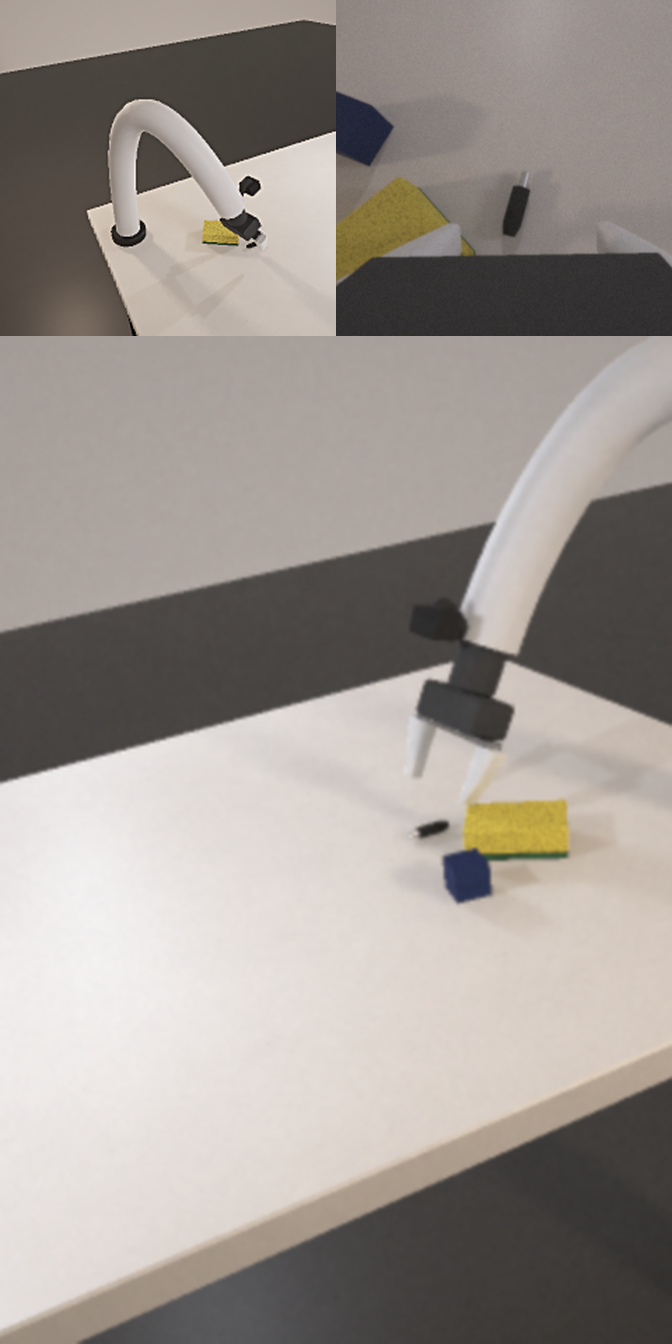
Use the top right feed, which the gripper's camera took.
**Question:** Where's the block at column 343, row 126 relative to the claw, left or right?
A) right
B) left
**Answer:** B) left

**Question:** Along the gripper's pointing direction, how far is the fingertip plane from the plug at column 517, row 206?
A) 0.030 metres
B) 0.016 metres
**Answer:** A) 0.030 metres

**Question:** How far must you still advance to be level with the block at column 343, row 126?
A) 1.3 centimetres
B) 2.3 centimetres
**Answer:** B) 2.3 centimetres

